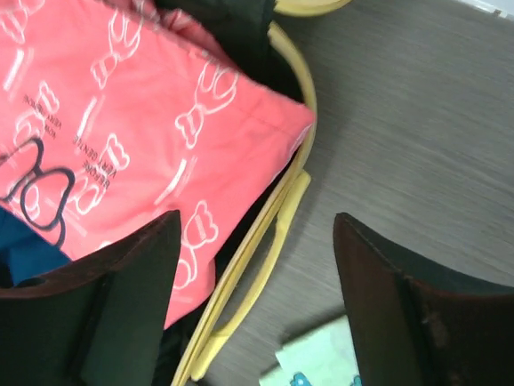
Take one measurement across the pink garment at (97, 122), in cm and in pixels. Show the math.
Actual size ≈ 22.9 cm
Edges: (27, 221), (177, 12)
Size in the image = √((177 − 27)² + (221 − 12)²) = 257 px
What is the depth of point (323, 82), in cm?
37.3
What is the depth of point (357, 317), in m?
0.112
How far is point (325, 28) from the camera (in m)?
0.371
